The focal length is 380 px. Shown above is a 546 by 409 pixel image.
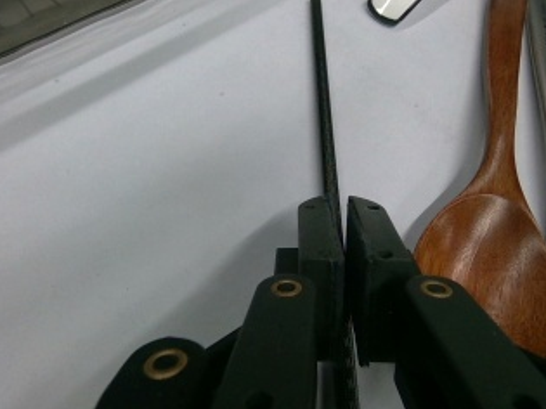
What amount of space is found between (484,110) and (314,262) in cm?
10.8

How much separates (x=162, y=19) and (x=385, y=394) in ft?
0.484

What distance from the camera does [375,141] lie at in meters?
0.130

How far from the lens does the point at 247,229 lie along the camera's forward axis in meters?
0.114

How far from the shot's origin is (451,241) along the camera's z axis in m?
0.087

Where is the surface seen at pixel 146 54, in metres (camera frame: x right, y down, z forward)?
(-0.045, -0.054, 0.140)

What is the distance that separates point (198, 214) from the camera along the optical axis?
116 mm

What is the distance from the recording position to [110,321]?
0.102 meters

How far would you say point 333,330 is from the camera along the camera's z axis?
7.7 centimetres

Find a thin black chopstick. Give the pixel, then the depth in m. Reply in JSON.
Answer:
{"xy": [325, 118], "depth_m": 0.131}

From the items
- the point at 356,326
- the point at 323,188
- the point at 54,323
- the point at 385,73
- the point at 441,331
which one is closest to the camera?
the point at 441,331

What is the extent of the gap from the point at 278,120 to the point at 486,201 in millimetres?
72

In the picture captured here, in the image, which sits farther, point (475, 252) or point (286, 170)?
point (286, 170)

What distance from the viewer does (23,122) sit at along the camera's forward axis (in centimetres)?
12.6

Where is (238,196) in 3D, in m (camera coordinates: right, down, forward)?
(-0.010, -0.002, 0.119)

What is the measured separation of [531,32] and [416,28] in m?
0.052

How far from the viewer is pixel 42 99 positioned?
0.130 metres

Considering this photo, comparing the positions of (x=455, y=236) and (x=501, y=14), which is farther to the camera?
(x=501, y=14)
